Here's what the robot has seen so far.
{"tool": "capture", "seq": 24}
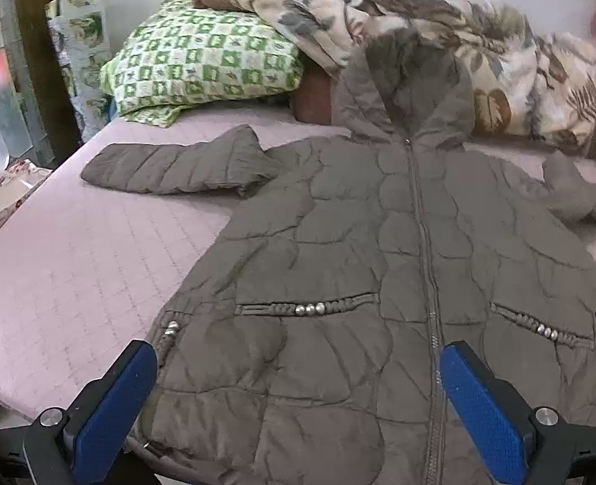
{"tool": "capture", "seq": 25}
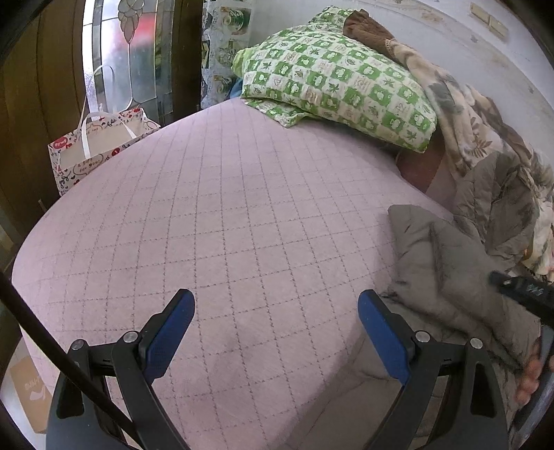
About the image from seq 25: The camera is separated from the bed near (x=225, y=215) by 0.28 m.
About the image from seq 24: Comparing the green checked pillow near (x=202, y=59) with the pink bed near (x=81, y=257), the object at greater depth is the green checked pillow.
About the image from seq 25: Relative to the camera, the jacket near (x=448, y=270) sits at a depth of 0.18 m.
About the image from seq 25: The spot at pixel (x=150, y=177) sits 0.30 m from the camera.
